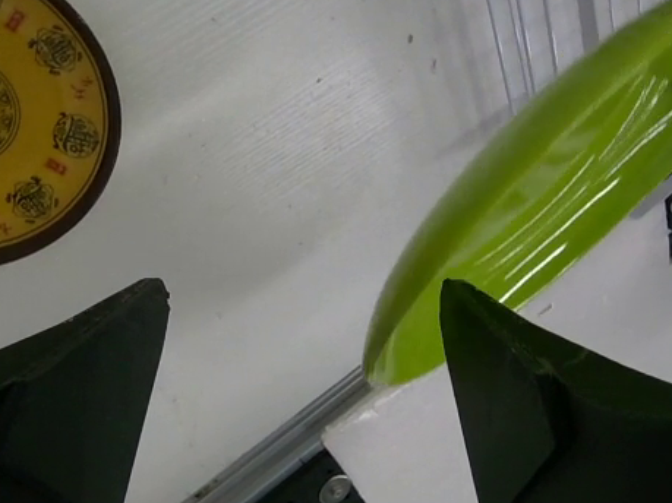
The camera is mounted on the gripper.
### 9 inches — is the spot at pixel [199, 114] closer than that to the camera? Return a boolean.
false

### From where the camera sits, does the spot at pixel [513, 467] lie nearer than the spot at pixel [297, 366]? Return a boolean.
true

### Distance of the spot at pixel [403, 421] from camera < 12 inches? Return a boolean.
false

